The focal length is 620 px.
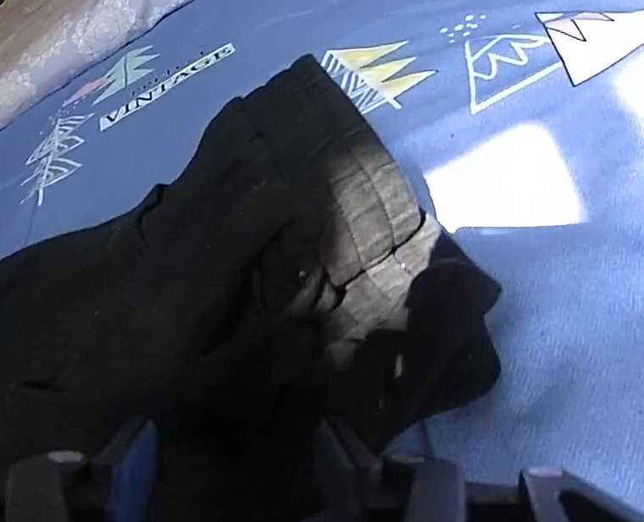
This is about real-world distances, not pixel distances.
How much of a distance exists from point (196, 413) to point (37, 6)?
1.280 meters

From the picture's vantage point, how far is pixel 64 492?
0.080 metres

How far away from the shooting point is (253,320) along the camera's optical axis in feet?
0.691

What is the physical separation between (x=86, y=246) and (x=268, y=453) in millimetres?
158

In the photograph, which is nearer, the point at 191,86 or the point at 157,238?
the point at 157,238

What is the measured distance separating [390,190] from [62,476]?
0.567ft

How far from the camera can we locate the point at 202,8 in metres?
0.800

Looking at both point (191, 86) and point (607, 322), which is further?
point (191, 86)

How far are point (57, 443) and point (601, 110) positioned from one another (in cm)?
28.8

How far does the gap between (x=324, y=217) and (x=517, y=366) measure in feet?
0.281

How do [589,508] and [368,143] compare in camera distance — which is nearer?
[589,508]

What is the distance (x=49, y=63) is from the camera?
0.852m

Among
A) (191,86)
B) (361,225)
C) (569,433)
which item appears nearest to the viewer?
(569,433)

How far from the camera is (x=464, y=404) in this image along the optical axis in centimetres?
20.9

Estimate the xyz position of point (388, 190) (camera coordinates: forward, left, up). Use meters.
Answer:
(0.234, -0.025, 0.026)

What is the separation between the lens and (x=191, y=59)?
661 mm

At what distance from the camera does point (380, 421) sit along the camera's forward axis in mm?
190

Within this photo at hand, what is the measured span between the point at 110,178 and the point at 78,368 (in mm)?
352

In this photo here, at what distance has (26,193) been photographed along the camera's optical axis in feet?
1.992

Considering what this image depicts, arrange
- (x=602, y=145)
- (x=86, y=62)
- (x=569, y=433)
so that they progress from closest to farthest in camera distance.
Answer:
(x=569, y=433) < (x=602, y=145) < (x=86, y=62)

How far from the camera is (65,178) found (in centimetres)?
57.6

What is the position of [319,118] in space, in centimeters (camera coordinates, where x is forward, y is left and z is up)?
(25.1, 0.0, 5.7)

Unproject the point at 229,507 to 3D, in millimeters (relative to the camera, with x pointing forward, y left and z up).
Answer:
(191, 28, -79)
